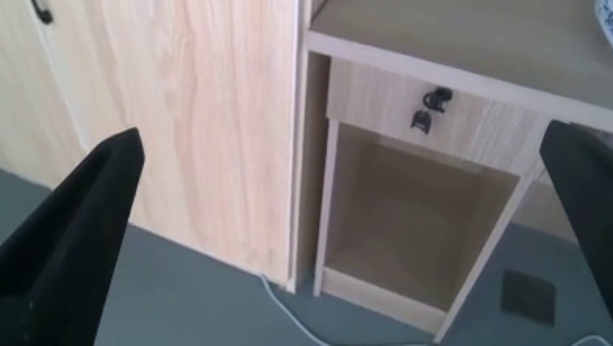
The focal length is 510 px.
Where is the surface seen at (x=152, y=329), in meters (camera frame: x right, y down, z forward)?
(-0.306, 0.311, 1.018)

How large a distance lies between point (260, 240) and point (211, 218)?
9.9 centimetres

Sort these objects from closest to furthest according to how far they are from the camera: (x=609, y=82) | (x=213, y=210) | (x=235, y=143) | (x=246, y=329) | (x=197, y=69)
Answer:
(x=609, y=82)
(x=197, y=69)
(x=235, y=143)
(x=213, y=210)
(x=246, y=329)

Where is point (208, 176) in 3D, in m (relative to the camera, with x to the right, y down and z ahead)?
(-0.164, 0.006, 0.862)

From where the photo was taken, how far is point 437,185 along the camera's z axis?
1.131m

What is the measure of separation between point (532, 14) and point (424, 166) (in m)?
0.551

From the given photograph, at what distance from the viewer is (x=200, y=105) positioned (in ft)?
2.451

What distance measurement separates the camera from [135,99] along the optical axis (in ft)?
2.604

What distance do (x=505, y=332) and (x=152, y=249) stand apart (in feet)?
2.488

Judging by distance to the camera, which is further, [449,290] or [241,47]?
[449,290]

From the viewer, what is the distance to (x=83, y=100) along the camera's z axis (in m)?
0.849

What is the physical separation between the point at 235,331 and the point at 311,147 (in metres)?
0.458

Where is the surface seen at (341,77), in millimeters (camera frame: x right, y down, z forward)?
(43, -117, 635)

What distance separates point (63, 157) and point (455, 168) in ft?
2.714

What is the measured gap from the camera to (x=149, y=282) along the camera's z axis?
1077 millimetres

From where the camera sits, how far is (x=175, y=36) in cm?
67.3

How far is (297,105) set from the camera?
0.683m

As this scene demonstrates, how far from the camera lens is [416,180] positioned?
1133 mm

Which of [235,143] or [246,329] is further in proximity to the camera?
[246,329]

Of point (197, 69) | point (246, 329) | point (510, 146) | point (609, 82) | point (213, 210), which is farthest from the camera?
point (246, 329)

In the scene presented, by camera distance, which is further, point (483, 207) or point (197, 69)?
point (483, 207)

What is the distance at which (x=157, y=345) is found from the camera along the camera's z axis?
100.0 centimetres

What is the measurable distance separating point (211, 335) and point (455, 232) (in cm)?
53.3
